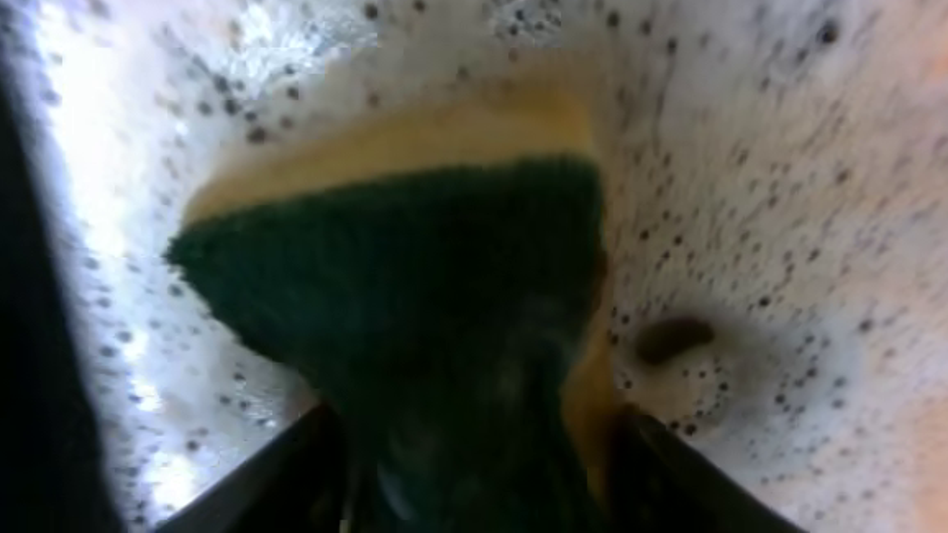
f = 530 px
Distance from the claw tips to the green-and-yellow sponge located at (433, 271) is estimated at 0.043 meters.
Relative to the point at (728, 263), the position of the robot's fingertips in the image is lower.
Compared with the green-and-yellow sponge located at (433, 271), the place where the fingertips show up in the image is lower.
